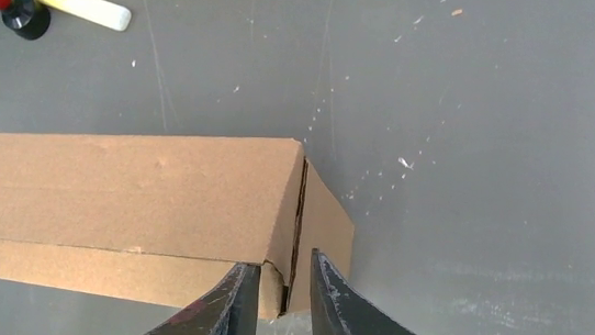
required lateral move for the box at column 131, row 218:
left
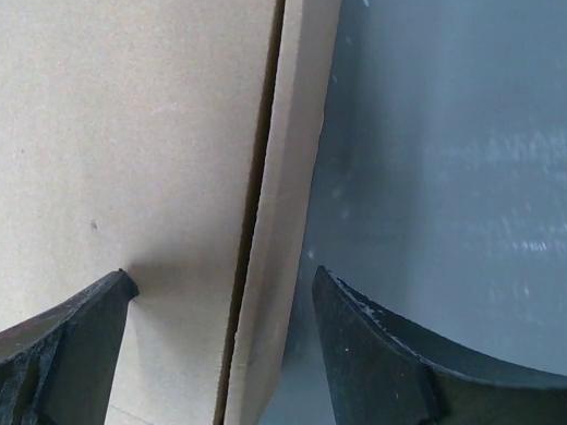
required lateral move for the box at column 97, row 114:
left
